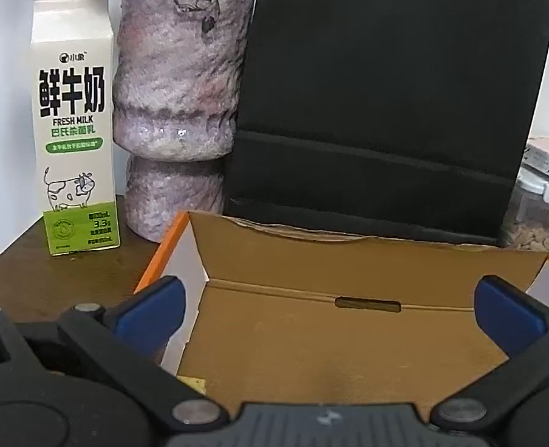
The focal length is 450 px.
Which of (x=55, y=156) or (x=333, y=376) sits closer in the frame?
(x=333, y=376)

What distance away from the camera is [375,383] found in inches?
12.11

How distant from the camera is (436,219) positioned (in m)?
0.392

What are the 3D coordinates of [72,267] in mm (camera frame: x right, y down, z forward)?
(-185, 44, 386)

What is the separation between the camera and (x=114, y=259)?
1.336ft

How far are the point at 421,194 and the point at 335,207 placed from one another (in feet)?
0.252

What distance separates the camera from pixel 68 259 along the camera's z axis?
396mm

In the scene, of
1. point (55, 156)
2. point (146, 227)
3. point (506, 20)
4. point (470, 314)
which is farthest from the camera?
point (146, 227)

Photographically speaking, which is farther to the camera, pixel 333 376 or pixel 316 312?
pixel 316 312

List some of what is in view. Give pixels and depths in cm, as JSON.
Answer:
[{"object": "open cardboard box", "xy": [351, 328], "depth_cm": 36.0}, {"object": "milk carton", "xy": [75, 128], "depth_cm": 35.2}, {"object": "black paper bag", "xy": [394, 79], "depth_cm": 34.6}]

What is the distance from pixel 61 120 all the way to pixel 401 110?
28.4cm

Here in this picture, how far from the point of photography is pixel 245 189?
0.405 meters

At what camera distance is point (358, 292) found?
0.383 metres

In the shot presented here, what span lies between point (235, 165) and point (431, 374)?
0.238 meters

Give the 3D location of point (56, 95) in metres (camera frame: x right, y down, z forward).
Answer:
(-0.182, -0.098, 0.332)

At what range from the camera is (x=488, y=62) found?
32.3 cm

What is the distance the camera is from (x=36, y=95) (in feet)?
1.064

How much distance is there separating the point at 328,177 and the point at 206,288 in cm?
14.2
